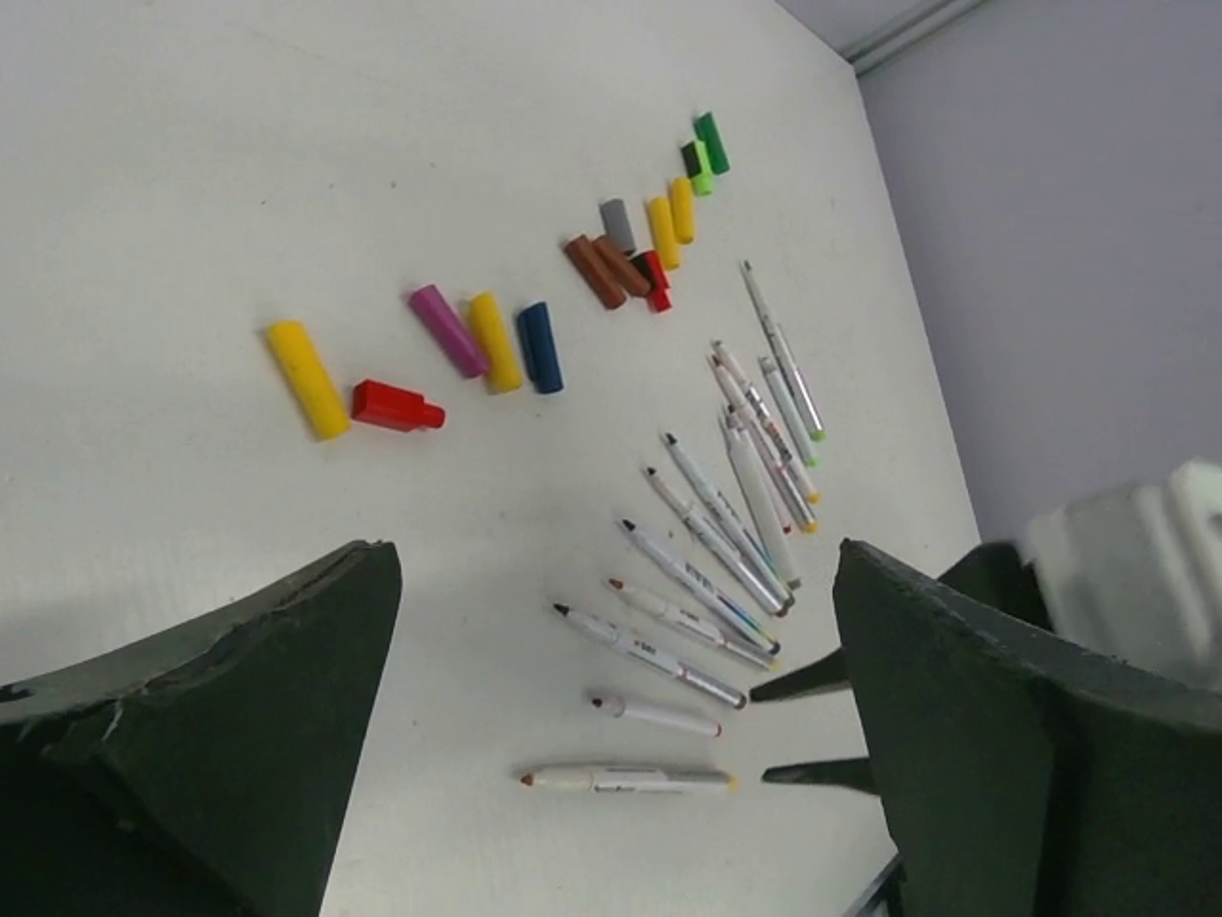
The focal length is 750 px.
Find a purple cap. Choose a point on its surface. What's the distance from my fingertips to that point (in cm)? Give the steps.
Where the fingertips would meet: at (612, 557), depth: about 14.9 cm
Purple cap: at (455, 339), depth: about 30.5 cm
Ahead = object depth - fingertip depth = 30.5 - 14.9 = 15.6 cm
Right of the fingertips: about -6.4 cm
Down from the fingertips: about -7.0 cm
Distance = sqrt(ahead^2 + right^2 + down^2) = sqrt(15.6^2 + (-6.4)^2 + (-7.0)^2) = 18.3 cm
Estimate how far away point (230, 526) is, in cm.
23.1
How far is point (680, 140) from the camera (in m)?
0.497
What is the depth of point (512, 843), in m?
0.277
